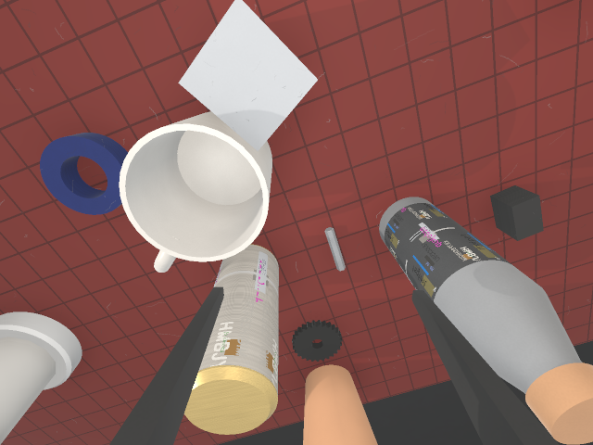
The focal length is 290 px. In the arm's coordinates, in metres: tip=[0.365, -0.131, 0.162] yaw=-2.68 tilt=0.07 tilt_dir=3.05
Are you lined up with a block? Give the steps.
Block: pixel (247, 76)
Going straight down, the gripper lands at: (301, 202)
Error right in the picture ~ -0.033 m
Error up in the picture ~ 0.095 m
Picture right, in the arm's axes = (cos(yaw), sin(yaw)) = (cos(-2.68), sin(-2.68)) = (-0.895, -0.445)
Picture up, in the arm's axes = (-sin(yaw), cos(yaw)) = (0.445, -0.895)
Move = error right * picture right + error up * picture up = -0.033 * (-0.895, -0.445) + 0.095 * (0.445, -0.895) = (0.072, -0.070) m
Target = tip + move = (0.365, -0.131) + (0.072, -0.070) = (0.437, -0.201) m
Length of the move = sqrt(0.072**2 + (-0.070)**2) = 0.100 m
Lined up (within 0.02 m)? 0.100 >= 0.02, so no
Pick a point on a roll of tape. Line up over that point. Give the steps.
Roll of tape: pixel (69, 178)
Going straight down, the gripper lands at: (301, 202)
Error right in the picture ~ -0.177 m
Error up in the picture ~ 0.026 m
Picture right, in the arm's axes = (cos(yaw), sin(yaw)) = (cos(-2.68), sin(-2.68)) = (-0.895, -0.445)
Picture up, in the arm's axes = (-sin(yaw), cos(yaw)) = (0.445, -0.895)
Move = error right * picture right + error up * picture up = -0.177 * (-0.895, -0.445) + 0.026 * (0.445, -0.895) = (0.170, 0.055) m
Target = tip + move = (0.365, -0.131) + (0.170, 0.055) = (0.535, -0.076) m
Length of the move = sqrt(0.170**2 + 0.055**2) = 0.179 m
Lined up before moving (within 0.02 m)? 0.179 >= 0.02, so no
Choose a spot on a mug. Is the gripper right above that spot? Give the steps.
Mug: pixel (196, 190)
Going straight down, the gripper lands at: (301, 202)
Error right in the picture ~ -0.086 m
Error up in the picture ~ 0.014 m
Picture right, in the arm's axes = (cos(yaw), sin(yaw)) = (cos(-2.68), sin(-2.68)) = (-0.895, -0.445)
Picture up, in the arm's axes = (-sin(yaw), cos(yaw)) = (0.445, -0.895)
Move = error right * picture right + error up * picture up = -0.086 * (-0.895, -0.445) + 0.014 * (0.445, -0.895) = (0.083, 0.026) m
Target = tip + move = (0.365, -0.131) + (0.083, 0.026) = (0.448, -0.105) m
Length of the move = sqrt(0.083**2 + 0.026**2) = 0.087 m
Lined up (within 0.02 m)? 0.087 >= 0.02, so no
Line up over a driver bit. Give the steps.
Driver bit: pixel (334, 248)
Going straight down, the gripper lands at: (301, 202)
Error right in the picture ~ 0.030 m
Error up in the picture ~ -0.042 m
Picture right, in the arm's axes = (cos(yaw), sin(yaw)) = (cos(-2.68), sin(-2.68)) = (-0.895, -0.445)
Picture up, in the arm's axes = (-sin(yaw), cos(yaw)) = (0.445, -0.895)
Move = error right * picture right + error up * picture up = 0.030 * (-0.895, -0.445) + (-0.042) * (0.445, -0.895) = (-0.046, 0.024) m
Target = tip + move = (0.365, -0.131) + (-0.046, 0.024) = (0.319, -0.107) m
Length of the move = sqrt((-0.046)**2 + 0.024**2) = 0.052 m
Lined up before moving (within 0.02 m)? 0.052 >= 0.02, so no
